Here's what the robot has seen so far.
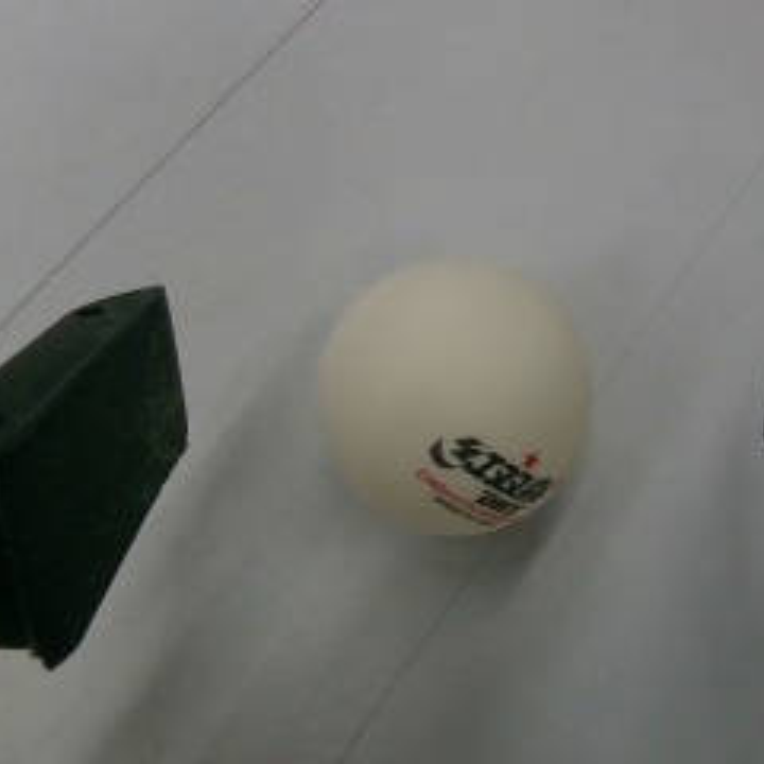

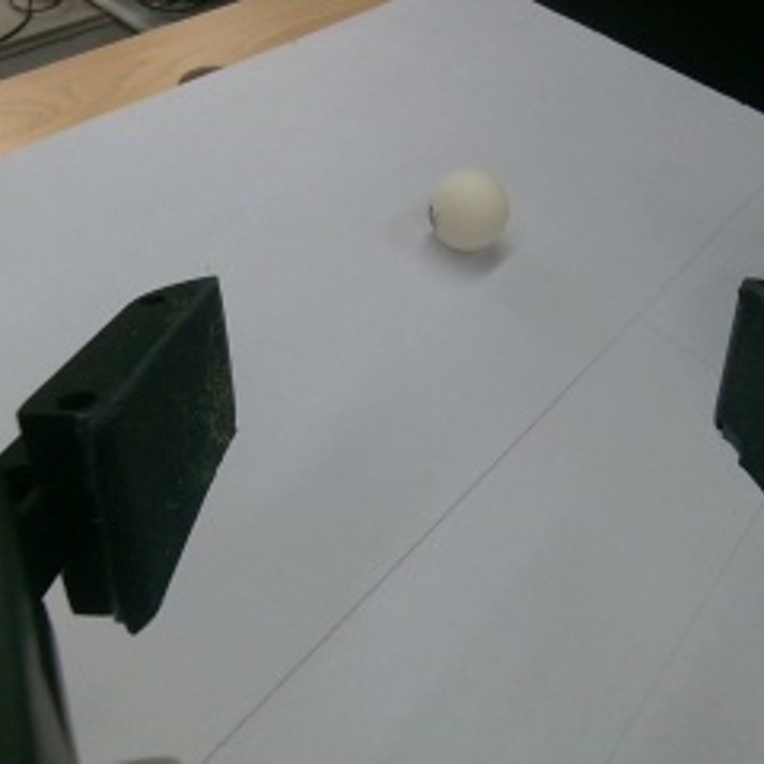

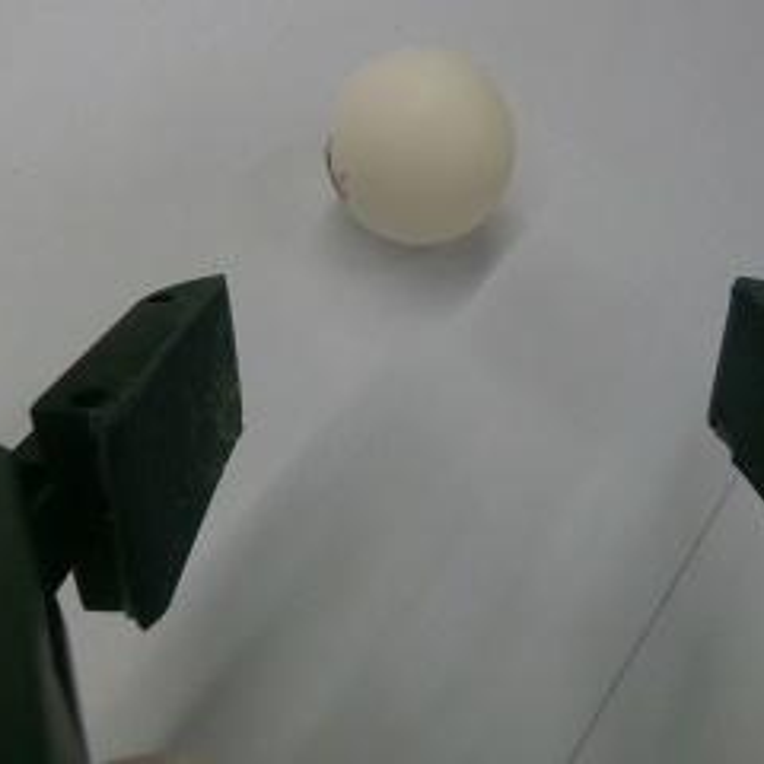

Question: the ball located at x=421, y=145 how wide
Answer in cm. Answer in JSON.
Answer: {"estimate_cm": 3.7}

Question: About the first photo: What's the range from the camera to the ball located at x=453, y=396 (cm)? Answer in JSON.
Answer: {"estimate_cm": 8.5}

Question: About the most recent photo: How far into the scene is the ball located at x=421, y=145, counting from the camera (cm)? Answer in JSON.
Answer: {"estimate_cm": 12.9}

